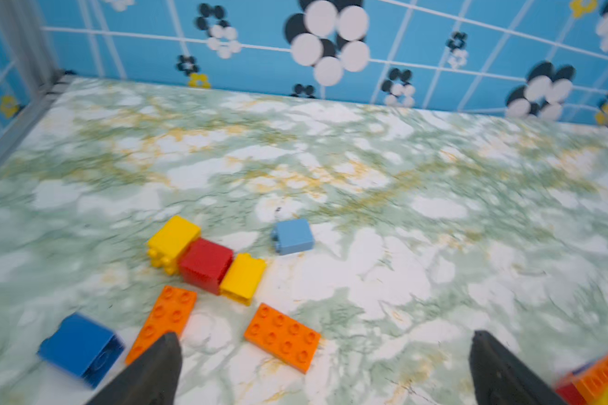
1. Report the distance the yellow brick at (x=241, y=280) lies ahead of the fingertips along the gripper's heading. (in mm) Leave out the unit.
165
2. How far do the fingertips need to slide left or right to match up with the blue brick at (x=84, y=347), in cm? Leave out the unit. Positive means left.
17.5
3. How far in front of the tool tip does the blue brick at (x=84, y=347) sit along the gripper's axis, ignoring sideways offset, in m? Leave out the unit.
0.089
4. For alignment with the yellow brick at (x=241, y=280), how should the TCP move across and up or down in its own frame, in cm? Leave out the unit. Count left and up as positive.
(7.6, -13.8)
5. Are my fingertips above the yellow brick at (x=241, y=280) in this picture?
no
